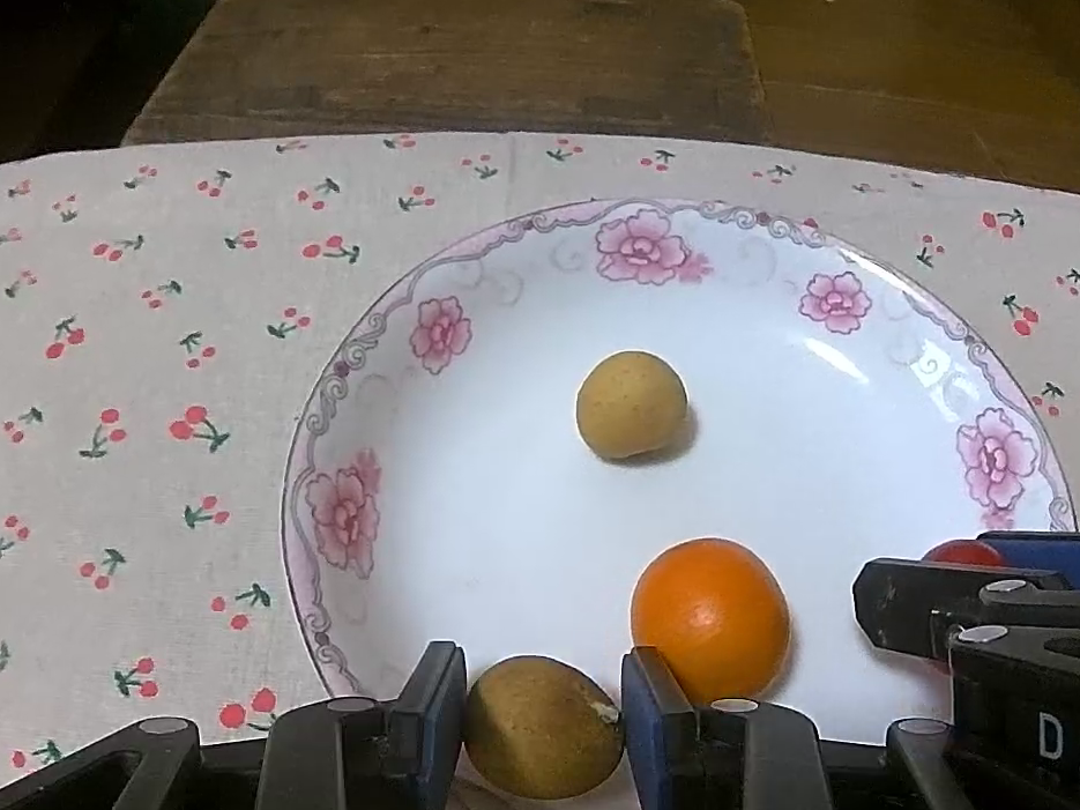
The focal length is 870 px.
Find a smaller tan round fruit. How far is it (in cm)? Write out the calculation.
Position in the image: (631, 421)
Endpoints: (575, 415), (686, 397)
Apparent span = √((686 - 575)² + (415 - 397)²) = 112 px
Real span ≈ 2.7 cm
Depth = focal length · real span / apparent span = 870 · 2.7 / 112 = 21.0 cm
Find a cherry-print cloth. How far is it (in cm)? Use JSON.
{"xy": [13, 429], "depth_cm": 22.5}
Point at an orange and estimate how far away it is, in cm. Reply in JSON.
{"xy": [708, 631], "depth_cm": 16.8}
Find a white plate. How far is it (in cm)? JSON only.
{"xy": [787, 267], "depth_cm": 23.8}
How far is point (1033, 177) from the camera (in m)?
0.763
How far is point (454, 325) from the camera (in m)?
0.225
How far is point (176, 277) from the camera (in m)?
0.264
